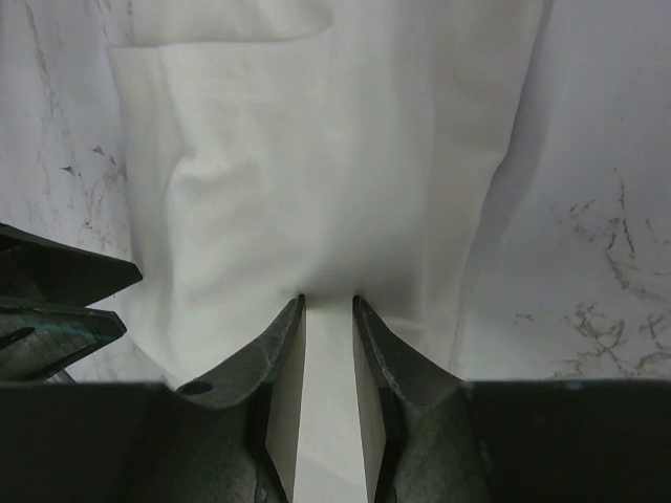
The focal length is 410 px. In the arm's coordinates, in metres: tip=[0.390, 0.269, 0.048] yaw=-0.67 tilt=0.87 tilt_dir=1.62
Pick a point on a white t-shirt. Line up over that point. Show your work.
White t-shirt: pixel (315, 157)
Where the gripper would land: (356, 296)
Gap right in the image ≈ -0.017 m
Gap up in the image ≈ 0.053 m
Image right, in the arm's axes = (cos(yaw), sin(yaw)) = (cos(-0.67), sin(-0.67)) = (0.784, -0.621)
Image up, in the arm's axes = (-sin(yaw), cos(yaw)) = (0.621, 0.784)
Move = gap right · image right + gap up · image up = -0.017 · (0.784, -0.621) + 0.053 · (0.621, 0.784) = (0.020, 0.052) m
New position = tip + move = (0.390, 0.269) + (0.020, 0.052) = (0.410, 0.321) m
Length of the move = √(0.020² + 0.052²) = 0.056 m
Lined up before moving (within 0.02 m)? 0.056 ≥ 0.02, so no
